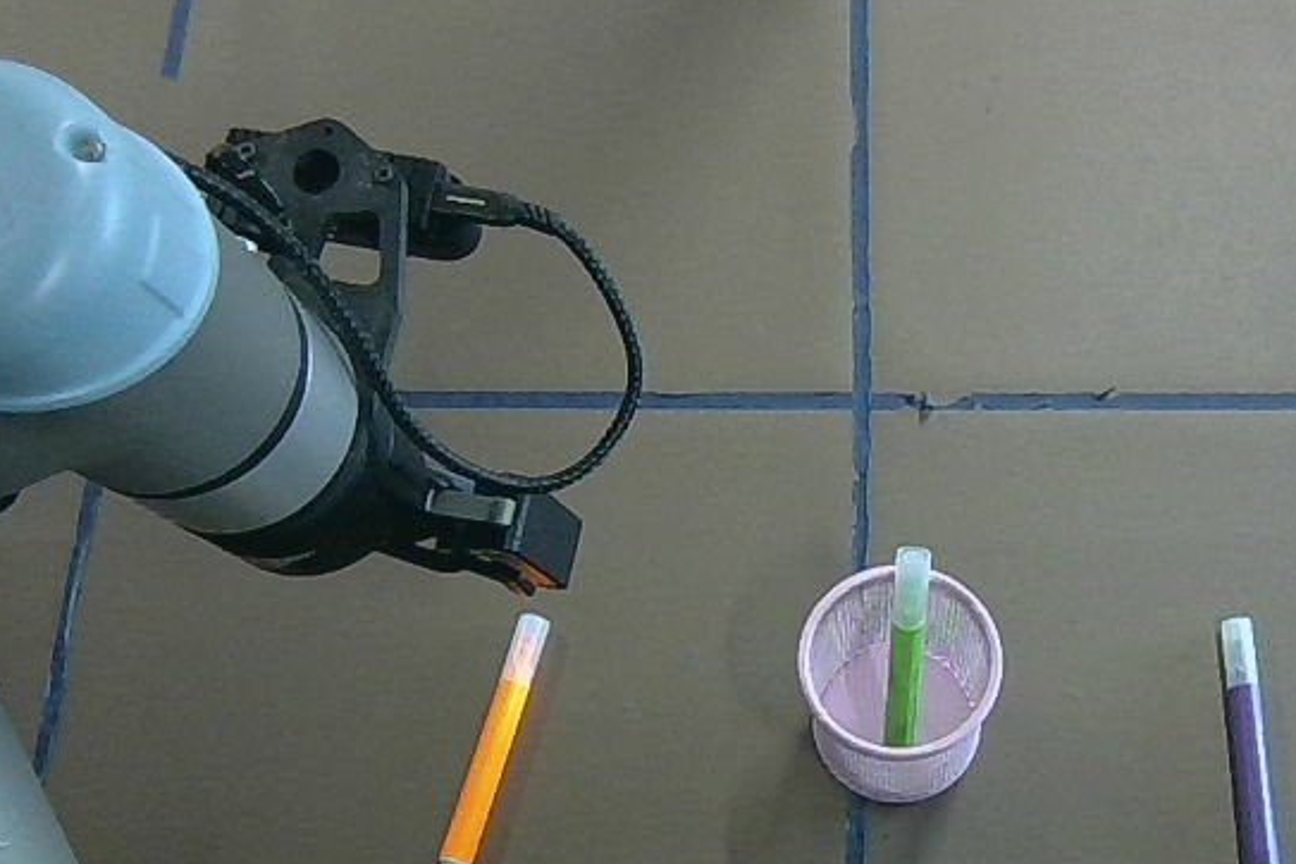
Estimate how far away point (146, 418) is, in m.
0.407
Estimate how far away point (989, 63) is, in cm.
98.0
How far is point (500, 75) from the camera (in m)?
0.974
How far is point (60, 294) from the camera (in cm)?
35.6
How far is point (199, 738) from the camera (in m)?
0.826
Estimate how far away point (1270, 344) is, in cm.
91.1
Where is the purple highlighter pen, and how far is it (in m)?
(1239, 638), 0.853 m
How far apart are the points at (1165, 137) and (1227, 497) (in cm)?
22.9
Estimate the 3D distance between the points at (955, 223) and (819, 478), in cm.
17.4
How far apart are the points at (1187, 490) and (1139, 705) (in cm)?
12.4
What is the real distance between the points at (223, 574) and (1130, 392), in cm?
48.3
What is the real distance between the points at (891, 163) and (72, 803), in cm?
54.5
